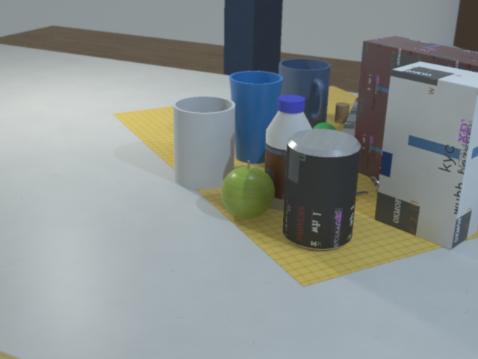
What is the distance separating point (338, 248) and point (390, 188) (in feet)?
0.31

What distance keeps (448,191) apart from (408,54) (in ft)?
0.61

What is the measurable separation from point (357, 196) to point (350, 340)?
28.7cm

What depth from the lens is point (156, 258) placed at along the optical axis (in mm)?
643

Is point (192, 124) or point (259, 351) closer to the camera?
point (259, 351)

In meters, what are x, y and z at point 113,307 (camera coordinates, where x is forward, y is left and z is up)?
(0.563, 0.110, -0.112)

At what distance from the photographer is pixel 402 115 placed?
667 millimetres

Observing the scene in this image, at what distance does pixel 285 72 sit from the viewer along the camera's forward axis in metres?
1.00

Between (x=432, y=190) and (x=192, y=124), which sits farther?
(x=192, y=124)

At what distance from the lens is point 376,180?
810 mm

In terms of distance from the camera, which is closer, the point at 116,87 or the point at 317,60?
the point at 317,60

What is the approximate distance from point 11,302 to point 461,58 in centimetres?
52.9

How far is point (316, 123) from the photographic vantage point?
1024 millimetres

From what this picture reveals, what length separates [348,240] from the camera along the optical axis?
0.67 m

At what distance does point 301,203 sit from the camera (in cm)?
64.3

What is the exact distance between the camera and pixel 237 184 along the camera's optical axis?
70.0 cm

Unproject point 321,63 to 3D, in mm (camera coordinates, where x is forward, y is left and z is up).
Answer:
(1046, -134, 188)
